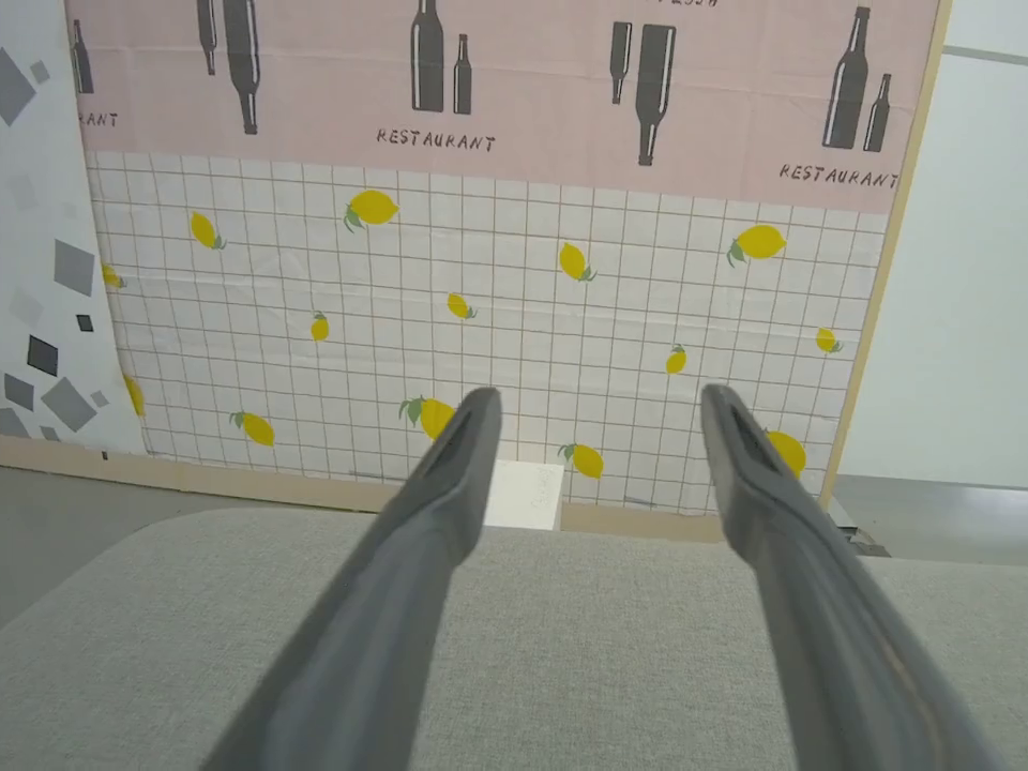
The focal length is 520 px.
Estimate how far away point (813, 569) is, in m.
0.069
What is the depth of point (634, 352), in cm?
85.9
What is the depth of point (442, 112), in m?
0.753
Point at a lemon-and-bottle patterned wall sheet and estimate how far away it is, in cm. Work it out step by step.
Pixel: (407, 239)
Opposite edges: (104, 257), (879, 257)
Apparent span = 879 - 104 = 775 px
Real span ≈ 126.1 cm
Distance from the camera = focal length · real span / apparent span = 520 · 126.1 / 775 = 84.6 cm
